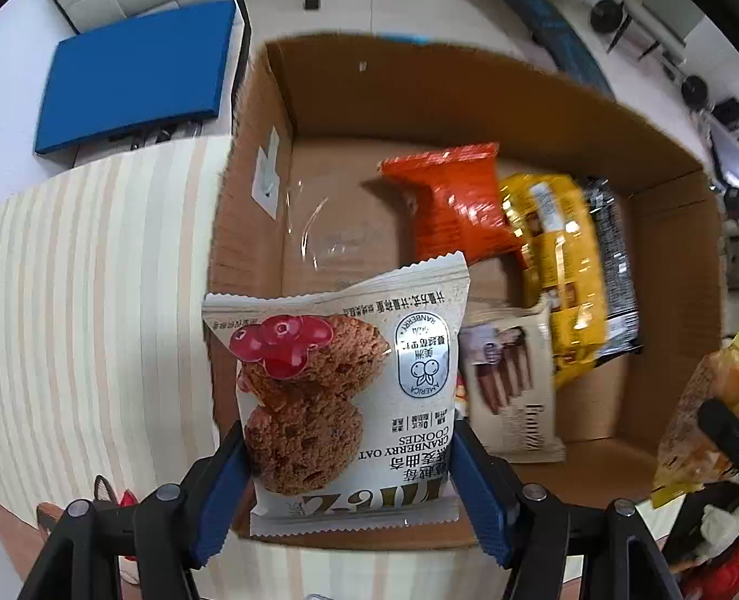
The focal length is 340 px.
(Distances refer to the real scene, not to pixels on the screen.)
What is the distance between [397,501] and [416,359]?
48 mm

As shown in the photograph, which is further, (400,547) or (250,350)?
(400,547)

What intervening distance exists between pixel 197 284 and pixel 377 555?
27.3cm

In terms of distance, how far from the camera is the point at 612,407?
235 millimetres

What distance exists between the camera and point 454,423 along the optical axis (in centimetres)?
9.2

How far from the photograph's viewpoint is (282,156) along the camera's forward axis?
204 mm

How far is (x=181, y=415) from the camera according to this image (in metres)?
0.232

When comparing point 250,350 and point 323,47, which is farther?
point 323,47

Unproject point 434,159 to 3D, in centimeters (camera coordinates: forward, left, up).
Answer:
(19.4, -4.1, 8.8)

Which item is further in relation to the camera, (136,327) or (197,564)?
(136,327)

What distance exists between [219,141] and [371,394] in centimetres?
25.6

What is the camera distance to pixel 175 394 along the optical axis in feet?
0.762

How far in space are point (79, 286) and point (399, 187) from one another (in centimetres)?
29.5

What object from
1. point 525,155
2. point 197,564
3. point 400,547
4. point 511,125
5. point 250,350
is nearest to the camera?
point 197,564

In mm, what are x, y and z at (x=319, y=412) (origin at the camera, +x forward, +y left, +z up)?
(83, 13, -29)

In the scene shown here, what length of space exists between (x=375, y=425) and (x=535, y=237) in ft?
0.584

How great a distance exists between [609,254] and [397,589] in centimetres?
34.3

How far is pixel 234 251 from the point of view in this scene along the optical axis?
146mm

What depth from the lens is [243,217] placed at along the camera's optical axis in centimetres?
15.2

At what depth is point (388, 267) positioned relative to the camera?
0.229 meters

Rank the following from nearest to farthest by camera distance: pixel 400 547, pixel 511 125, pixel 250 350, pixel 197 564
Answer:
pixel 197 564 < pixel 250 350 < pixel 400 547 < pixel 511 125

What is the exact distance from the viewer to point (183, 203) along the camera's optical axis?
0.777 ft

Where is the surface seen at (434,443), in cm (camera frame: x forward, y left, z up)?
(8.8, -1.9, -4.0)
